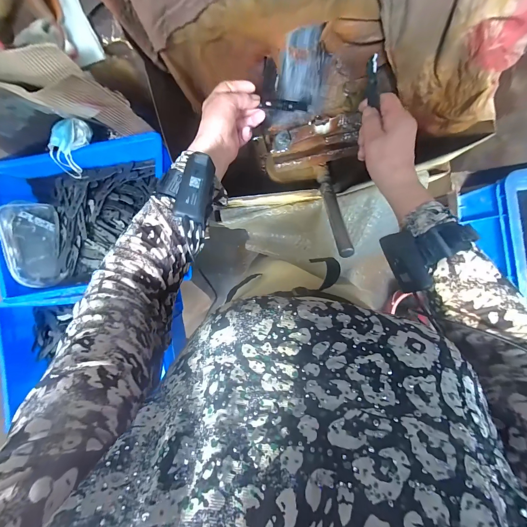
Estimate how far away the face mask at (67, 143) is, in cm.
54.3
